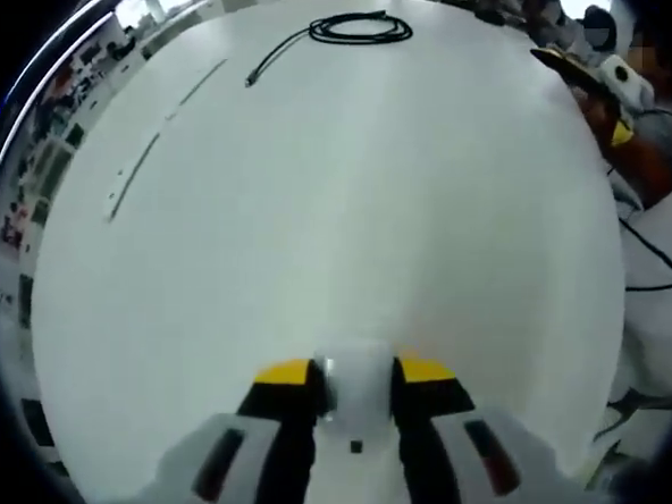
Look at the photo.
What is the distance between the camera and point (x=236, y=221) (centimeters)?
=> approx. 16.6 cm
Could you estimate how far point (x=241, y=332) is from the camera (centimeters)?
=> approx. 14.3 cm
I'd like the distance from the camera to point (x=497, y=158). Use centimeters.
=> approx. 15.8 cm
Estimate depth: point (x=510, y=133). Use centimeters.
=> approx. 16.4 cm
